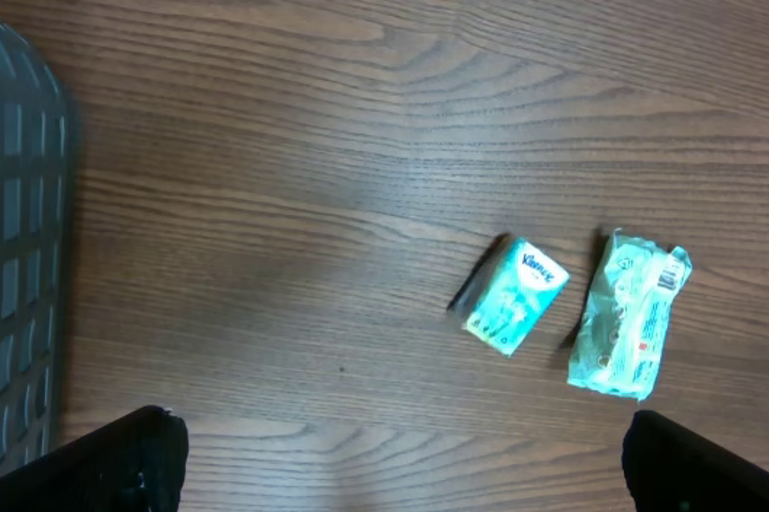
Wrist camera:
How far laterally do the gripper fingers have to travel to be aligned with the teal packet at (642, 274)?
A. left: 176mm
B. right: 176mm
Answer: B. right: 176mm
Does the TCP fall short of the teal packet at (642, 274) after 100mm along its heading?
A. Yes
B. No
Answer: A. Yes
